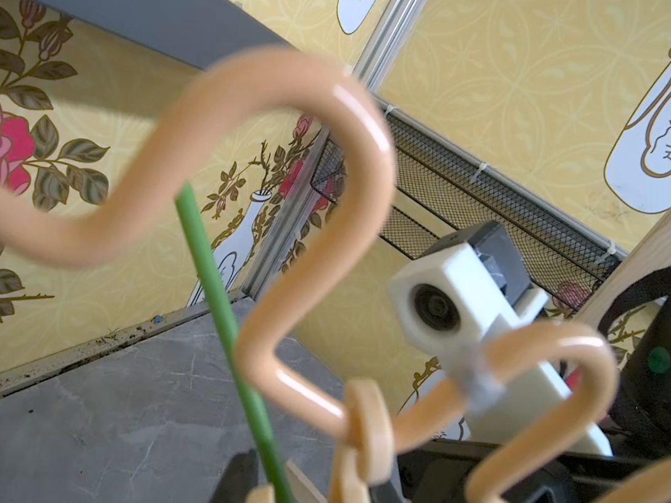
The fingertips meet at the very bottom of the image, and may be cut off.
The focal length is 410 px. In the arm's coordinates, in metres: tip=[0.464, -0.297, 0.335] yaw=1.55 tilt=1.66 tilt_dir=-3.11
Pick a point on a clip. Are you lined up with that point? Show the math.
Clip: pixel (358, 500)
Where the gripper would land if lowered straight down: (298, 478)
Gap right in the picture ≈ 0.001 m
Gap up in the picture ≈ -0.018 m
Picture right, in the arm's axes = (cos(yaw), sin(yaw)) = (cos(1.55), sin(1.55)) = (0.021, 1.000)
Picture up, in the arm's axes = (-sin(yaw), cos(yaw)) = (-1.000, 0.021)
Move = gap right * picture right + gap up * picture up = 0.001 * (0.021, 1.000) + (-0.018) * (-1.000, 0.021) = (0.018, 0.001) m
New position = tip + move = (0.464, -0.297) + (0.018, 0.001) = (0.482, -0.296) m
Distance to move = sqrt(0.018^2 + 0.001^2) = 0.018 m
Lined up (within 0.02 m)? 0.018 < 0.02, so yes
